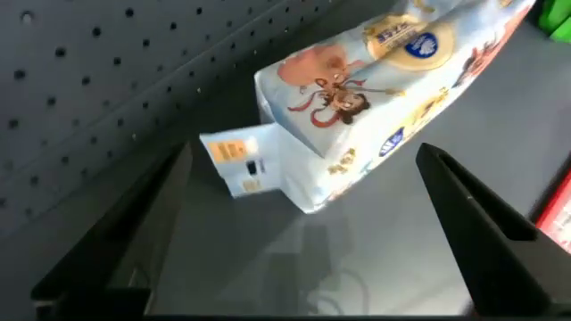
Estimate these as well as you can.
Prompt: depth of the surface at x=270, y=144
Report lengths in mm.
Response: It's roughly 187 millimeters from the lens.

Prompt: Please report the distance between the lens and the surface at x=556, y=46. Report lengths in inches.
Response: Roughly 12.7 inches.

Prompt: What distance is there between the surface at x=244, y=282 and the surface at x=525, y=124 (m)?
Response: 0.292 meters or so.

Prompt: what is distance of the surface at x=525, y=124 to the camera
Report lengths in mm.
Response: The camera is 276 millimeters from the surface at x=525, y=124.

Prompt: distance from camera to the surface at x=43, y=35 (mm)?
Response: That's 188 millimeters.

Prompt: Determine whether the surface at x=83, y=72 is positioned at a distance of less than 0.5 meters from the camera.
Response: yes

